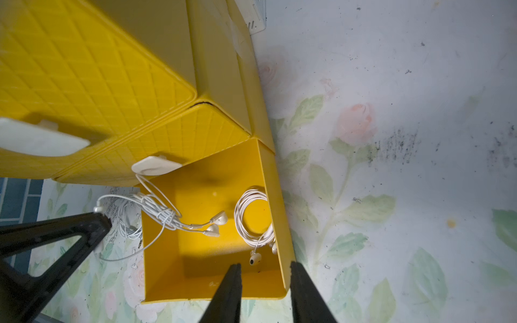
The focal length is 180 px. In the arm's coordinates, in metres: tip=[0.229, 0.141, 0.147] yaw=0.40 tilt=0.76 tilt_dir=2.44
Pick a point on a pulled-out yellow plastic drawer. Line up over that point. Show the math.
Pulled-out yellow plastic drawer: at (203, 187)
Spot straight below the gripper: (307, 234)
Offset right in the image ≈ -0.157 m
Offset up in the image ≈ 0.058 m
Image right, in the arm's axes = (cos(yaw), sin(yaw)) = (cos(0.40), sin(0.40)) = (0.921, 0.389)
Image up, in the arm's axes = (-sin(yaw), cos(yaw)) = (-0.389, 0.921)
Move = offset right × image right + offset up × image up = -0.157 × (0.921, 0.389) + 0.058 × (-0.389, 0.921) = (-0.167, -0.008) m
Goal = tip + move = (0.229, 0.141) + (-0.167, -0.008) = (0.062, 0.133) m
Distance to move = √((-0.167)² + (-0.008)²) = 0.167 m
Lined up before moving (within 0.02 m)? 0.167 ≥ 0.02, so no
